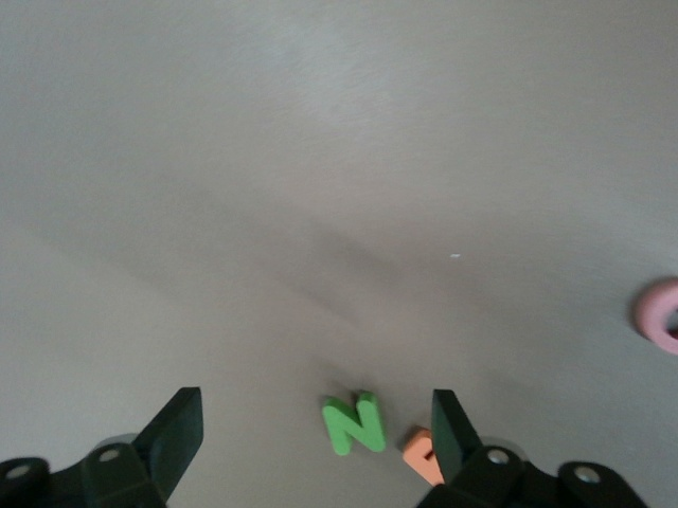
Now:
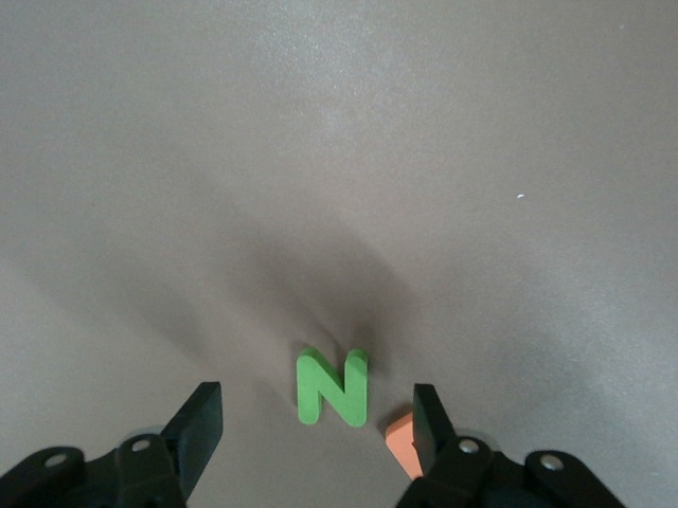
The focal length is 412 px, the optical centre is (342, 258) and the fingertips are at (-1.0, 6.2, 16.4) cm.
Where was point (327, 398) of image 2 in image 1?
[351, 433]
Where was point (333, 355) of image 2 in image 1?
[349, 399]
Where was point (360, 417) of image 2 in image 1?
[379, 443]
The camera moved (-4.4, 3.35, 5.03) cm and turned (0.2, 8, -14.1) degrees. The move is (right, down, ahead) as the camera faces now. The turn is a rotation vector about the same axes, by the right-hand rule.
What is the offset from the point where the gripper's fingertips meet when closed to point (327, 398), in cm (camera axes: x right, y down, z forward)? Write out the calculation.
Same point in image 1: (351, 433)
Lens distortion: small
Corrected for the turn = (351, 433) rotated by (-0.2, -8, 14.1) degrees = (250, 427)
Disparity in x = 250 - 327 = -77 px
Pixels from centre = 250 - 342 = -92 px
Depth = (focal length × move right - pixels from centre × move ahead) / disparity = (412 × (-4.4) - (-92) × 5.03) / (-77) = (-1812.8 - (-462.76)) / (-77) = -1350.04 / (-77) = 17.5 cm
Right of the camera = (x - centre x) × depth / focal length = (327 - 342) × 17.5 / 412 = -0.6 cm
Down from the camera = (y - centre y) × depth / focal length = (398 - 258) × 17.5 / 412 = 5.9 cm
Offset = (right, down, depth) - fingertips = (-0.6, 5.9, 17.5) - (-1.0, 6.2, 16.4) = (0.4, -0.3, 1.1) cm
Would the fingertips close on that exact spot? maybe
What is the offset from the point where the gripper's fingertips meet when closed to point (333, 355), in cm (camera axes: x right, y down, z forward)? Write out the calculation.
Same point in image 1: (349, 399)
Lens distortion: small
Corrected for the turn = (349, 399) rotated by (-0.2, -8, 14.1) degrees = (256, 393)
Disparity in x = 256 - 333 = -77 px
Pixels from centre = 256 - 342 = -86 px
Depth = (focal length × move right - pixels from centre × move ahead) / disparity = (412 × (-4.4) - (-86) × 5.03) / (-77) = (-1812.8 - (-432.58)) / (-77) = -1380.22 / (-77) = 17.9 cm
Right of the camera = (x - centre x) × depth / focal length = (333 - 342) × 17.9 / 412 = -0.4 cm
Down from the camera = (y - centre y) × depth / focal length = (355 - 258) × 17.9 / 412 = 4.2 cm
Offset = (right, down, depth) - fingertips = (-0.4, 4.2, 17.9) - (-1.0, 6.2, 16.4) = (0.6, -2.0, 1.5) cm
Would the fingertips close on that exact spot? no
